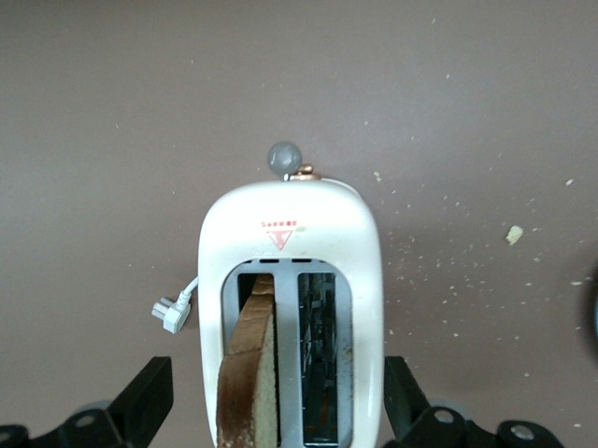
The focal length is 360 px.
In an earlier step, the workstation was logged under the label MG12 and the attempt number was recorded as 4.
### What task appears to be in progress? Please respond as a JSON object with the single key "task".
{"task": "handling bread with a kitchen appliance, either inserting it or removing it"}

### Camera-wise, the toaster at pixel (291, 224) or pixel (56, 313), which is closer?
the toaster at pixel (291, 224)

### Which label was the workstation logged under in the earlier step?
Label MG12

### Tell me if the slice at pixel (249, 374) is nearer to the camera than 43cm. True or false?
true

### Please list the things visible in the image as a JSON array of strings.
["white toaster", "slice of bread", "white power plug", "grey round knob", "crumbs", "brown-grey surface", "black gripper jaws"]

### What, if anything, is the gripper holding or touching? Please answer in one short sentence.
The gripper does not appear to be holding anything, as its jaws are open on either side of the view.

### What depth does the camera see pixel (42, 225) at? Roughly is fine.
43cm

